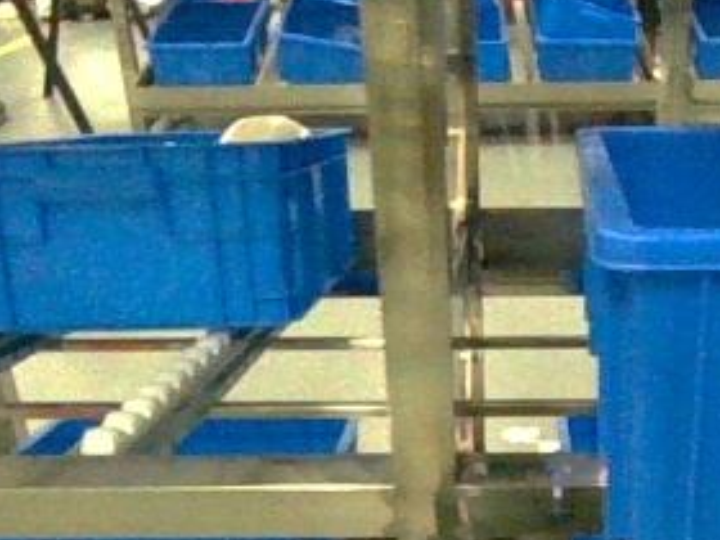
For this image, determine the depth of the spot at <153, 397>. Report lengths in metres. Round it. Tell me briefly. The spot at <153, 397> is at a depth of 0.83 metres.
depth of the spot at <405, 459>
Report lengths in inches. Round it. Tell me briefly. The spot at <405, 459> appears at a camera distance of 24 inches.
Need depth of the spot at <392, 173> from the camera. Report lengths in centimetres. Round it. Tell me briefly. The distance between the lens and the spot at <392, 173> is 56 centimetres.
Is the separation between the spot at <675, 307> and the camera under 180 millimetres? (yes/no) No.
